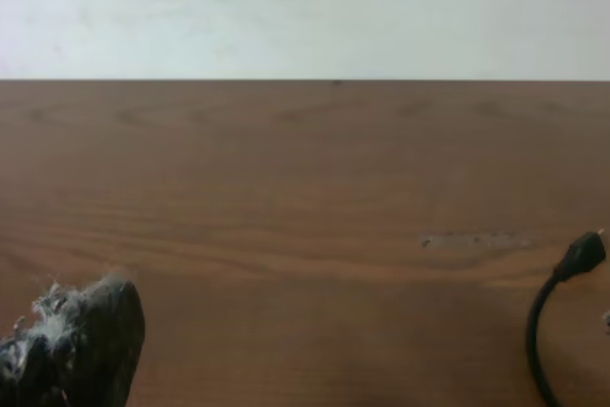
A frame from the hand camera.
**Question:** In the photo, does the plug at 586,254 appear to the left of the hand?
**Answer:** no

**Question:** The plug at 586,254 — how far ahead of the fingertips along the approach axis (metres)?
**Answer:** 0.20

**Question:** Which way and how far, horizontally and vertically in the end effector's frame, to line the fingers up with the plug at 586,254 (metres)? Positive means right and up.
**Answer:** 0.15, -0.12

